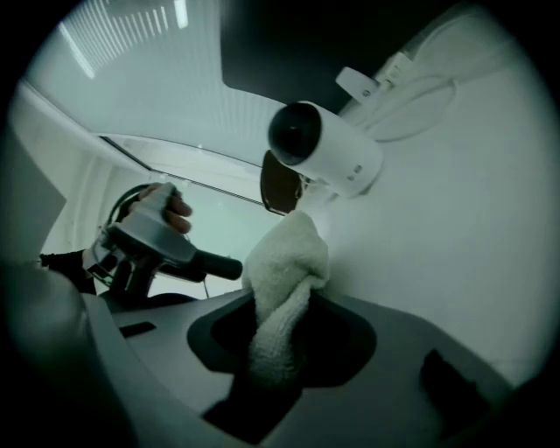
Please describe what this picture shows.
A fisheye view shows a gripper holding a pale, fuzzy cloth near a white cylindrical object with a dark end, while a hand grips a dark handheld device on the left.
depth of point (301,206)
0.303 metres.
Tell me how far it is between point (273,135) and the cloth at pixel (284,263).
0.118 metres.
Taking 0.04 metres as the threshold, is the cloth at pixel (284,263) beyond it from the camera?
Yes.
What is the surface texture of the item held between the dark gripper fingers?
Soft and fuzzy, like terry cloth
